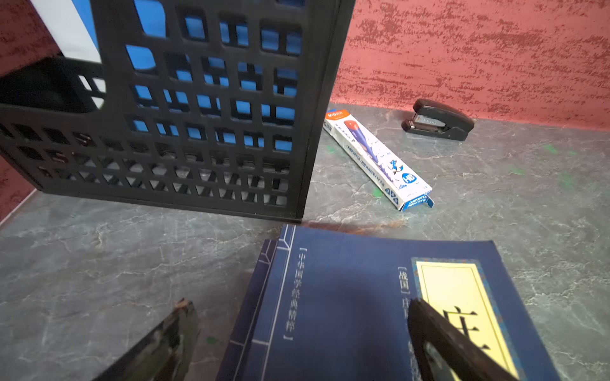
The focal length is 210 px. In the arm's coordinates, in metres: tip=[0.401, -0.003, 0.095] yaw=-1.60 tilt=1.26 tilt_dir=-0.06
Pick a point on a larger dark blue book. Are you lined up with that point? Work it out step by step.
Larger dark blue book: at (344, 282)
Spot straight below the gripper: (297, 327)
Gap right in the image ≈ 0.026 m
Gap up in the image ≈ 0.022 m
Image right, in the arm's axes = (cos(yaw), sin(yaw)) = (cos(-1.60), sin(-1.60)) = (-0.029, -1.000)
Image up, in the arm's axes = (-sin(yaw), cos(yaw)) = (1.000, -0.029)
Move = gap right × image right + gap up × image up = 0.026 × (-0.029, -1.000) + 0.022 × (1.000, -0.029) = (0.021, -0.027) m
Goal = tip + move = (0.401, -0.003) + (0.021, -0.027) = (0.422, -0.030) m
Length of the move = √(0.021² + (-0.027)²) = 0.034 m
Lined up (within 0.02 m)? 0.034 ≥ 0.02, so no
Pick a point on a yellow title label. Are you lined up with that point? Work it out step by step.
Yellow title label: at (452, 286)
Spot straight below the gripper: (297, 327)
Gap right in the image ≈ 0.081 m
Gap up in the image ≈ 0.014 m
Image right, in the arm's axes = (cos(yaw), sin(yaw)) = (cos(-1.60), sin(-1.60)) = (-0.029, -1.000)
Image up, in the arm's axes = (-sin(yaw), cos(yaw)) = (1.000, -0.029)
Move = gap right × image right + gap up × image up = 0.081 × (-0.029, -1.000) + 0.014 × (1.000, -0.029) = (0.012, -0.081) m
Goal = tip + move = (0.401, -0.003) + (0.012, -0.081) = (0.413, -0.084) m
Length of the move = √(0.012² + (-0.081)²) = 0.082 m
Lined up (within 0.02 m)? 0.082 ≥ 0.02, so no
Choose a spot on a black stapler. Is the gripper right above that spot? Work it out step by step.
Black stapler: at (439, 121)
Spot straight below the gripper: (297, 327)
Gap right in the image ≈ 0.232 m
Gap up in the image ≈ 0.292 m
Image right, in the arm's axes = (cos(yaw), sin(yaw)) = (cos(-1.60), sin(-1.60)) = (-0.029, -1.000)
Image up, in the arm's axes = (-sin(yaw), cos(yaw)) = (1.000, -0.029)
Move = gap right × image right + gap up × image up = 0.232 × (-0.029, -1.000) + 0.292 × (1.000, -0.029) = (0.285, -0.240) m
Goal = tip + move = (0.401, -0.003) + (0.285, -0.240) = (0.686, -0.243) m
Length of the move = √(0.285² + (-0.240)²) = 0.373 m
Lined up (within 0.02 m)? 0.373 ≥ 0.02, so no
